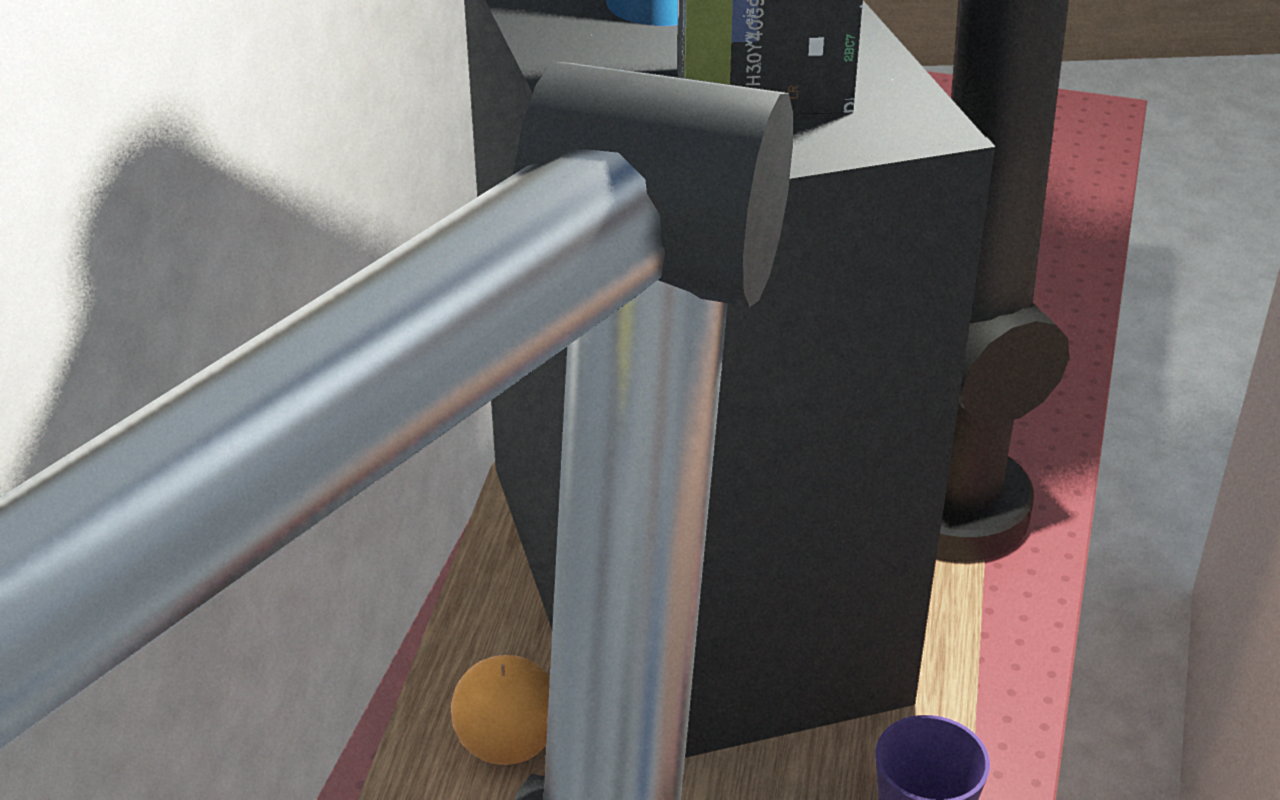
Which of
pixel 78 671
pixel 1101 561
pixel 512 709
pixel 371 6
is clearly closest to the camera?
pixel 78 671

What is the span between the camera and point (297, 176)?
178.4 cm

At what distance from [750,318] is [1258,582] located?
1036 mm

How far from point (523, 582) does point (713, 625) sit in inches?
10.57

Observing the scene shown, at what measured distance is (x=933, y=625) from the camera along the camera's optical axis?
4.625 ft

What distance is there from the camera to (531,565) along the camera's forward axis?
1452mm

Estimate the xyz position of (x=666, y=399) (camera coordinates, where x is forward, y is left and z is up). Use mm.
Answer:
(899, -14, 0)

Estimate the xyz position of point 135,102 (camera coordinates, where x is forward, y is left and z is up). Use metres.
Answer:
(1.458, 0.418, 0.247)

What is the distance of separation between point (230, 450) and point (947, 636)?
81.8cm

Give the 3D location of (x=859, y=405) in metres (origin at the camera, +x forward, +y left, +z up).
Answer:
(1.137, -0.142, -0.004)

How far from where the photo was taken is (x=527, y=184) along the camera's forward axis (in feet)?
2.707

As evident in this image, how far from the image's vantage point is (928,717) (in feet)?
3.991

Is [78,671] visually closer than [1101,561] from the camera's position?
Yes

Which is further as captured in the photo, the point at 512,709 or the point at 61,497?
the point at 512,709

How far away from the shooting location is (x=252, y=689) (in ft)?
6.227

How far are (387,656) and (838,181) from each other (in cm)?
142.9

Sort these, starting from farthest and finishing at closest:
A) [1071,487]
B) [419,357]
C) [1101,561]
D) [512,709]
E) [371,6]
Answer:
1. [1101,561]
2. [371,6]
3. [1071,487]
4. [512,709]
5. [419,357]

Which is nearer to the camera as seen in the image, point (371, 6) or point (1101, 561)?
point (371, 6)

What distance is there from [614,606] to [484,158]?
48.1 centimetres

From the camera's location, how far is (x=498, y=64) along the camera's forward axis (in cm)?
119.2

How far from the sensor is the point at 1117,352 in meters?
2.990

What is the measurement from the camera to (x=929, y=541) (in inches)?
48.64

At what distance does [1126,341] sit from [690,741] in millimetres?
1929
